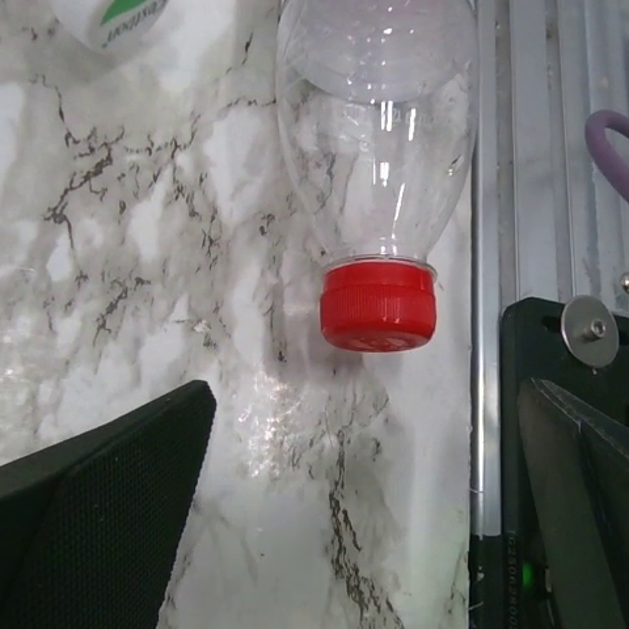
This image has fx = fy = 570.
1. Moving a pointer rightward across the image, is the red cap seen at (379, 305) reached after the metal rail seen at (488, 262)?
no
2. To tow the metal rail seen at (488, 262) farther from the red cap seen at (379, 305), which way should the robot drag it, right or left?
right
